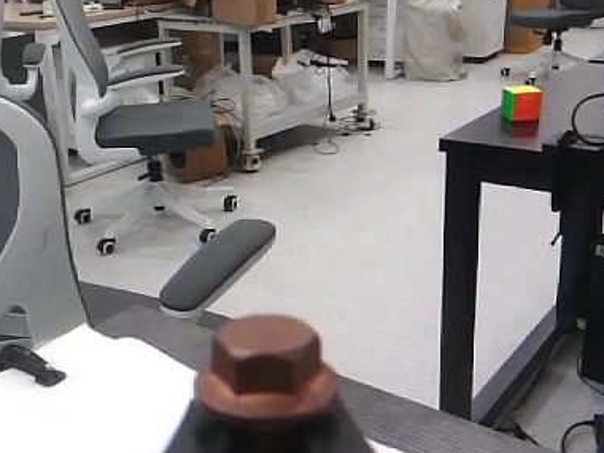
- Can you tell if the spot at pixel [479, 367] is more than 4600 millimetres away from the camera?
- no
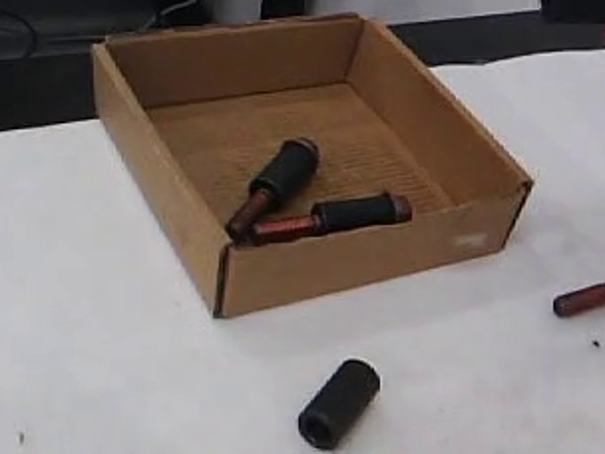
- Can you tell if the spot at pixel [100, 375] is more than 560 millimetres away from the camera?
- no
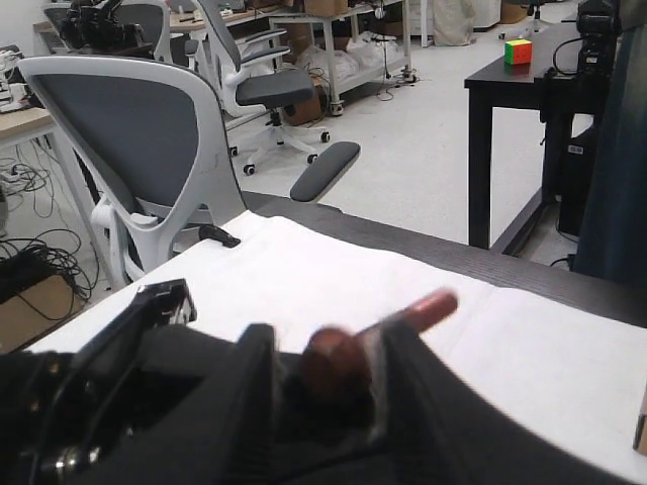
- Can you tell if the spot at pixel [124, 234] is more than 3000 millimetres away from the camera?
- no
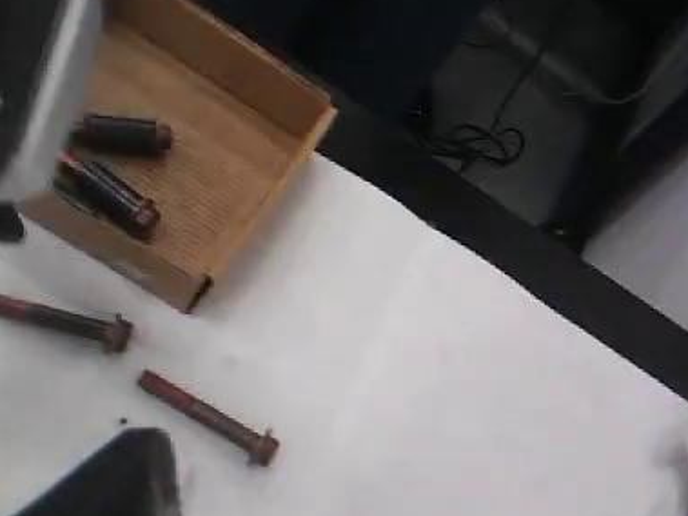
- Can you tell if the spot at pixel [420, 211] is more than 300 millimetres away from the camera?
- yes
